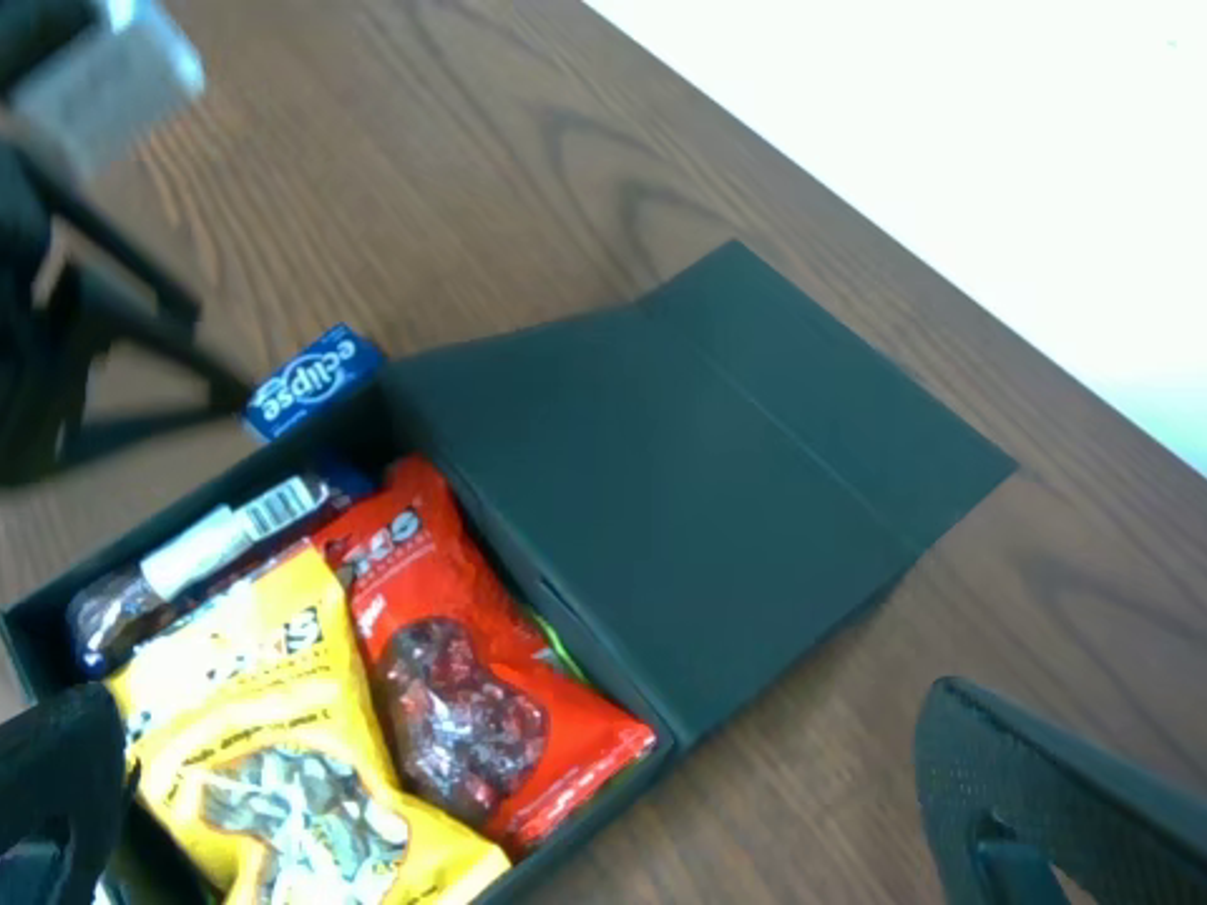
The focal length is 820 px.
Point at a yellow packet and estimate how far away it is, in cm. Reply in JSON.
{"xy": [270, 790], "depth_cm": 29.4}
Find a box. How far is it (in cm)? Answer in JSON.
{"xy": [710, 473], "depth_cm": 38.5}
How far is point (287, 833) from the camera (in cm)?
28.9
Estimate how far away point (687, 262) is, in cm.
48.7
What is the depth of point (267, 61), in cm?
60.7
